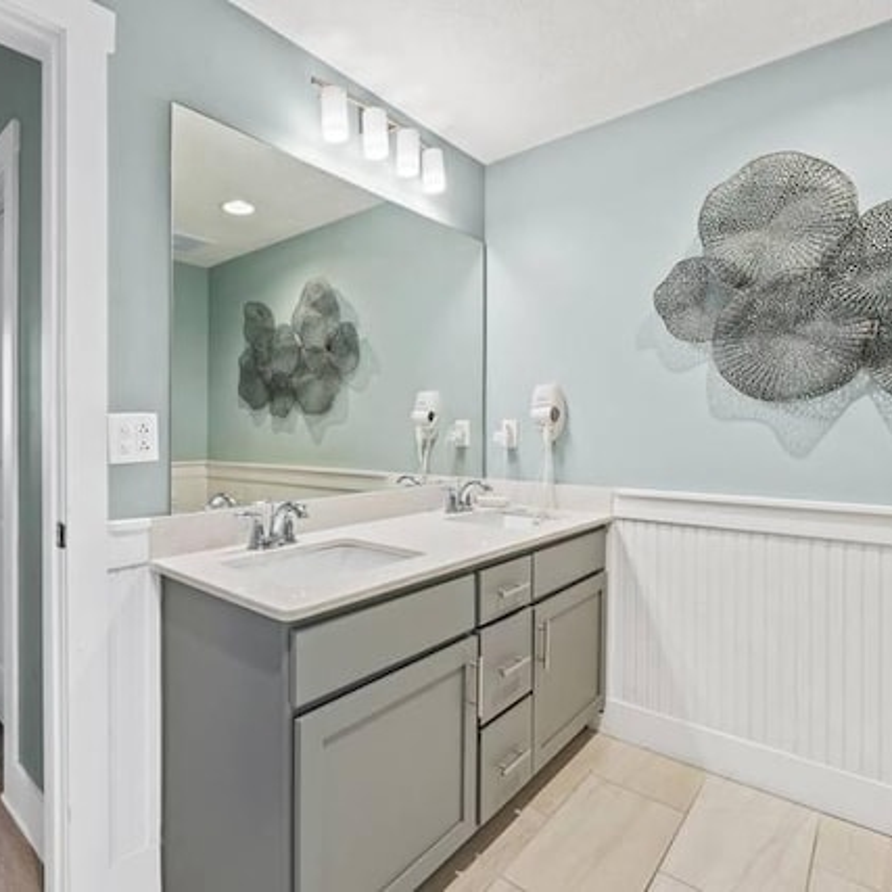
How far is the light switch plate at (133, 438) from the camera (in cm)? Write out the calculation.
Opposite edges: (133, 412), (133, 463)
Real span: about 12.6 cm
Span in the image = 463 - 412 = 51 px
Focal length: about 600 px
Depth = focal length * real span / span in the image = 600 * 12.6 / 51 = 148.2 cm
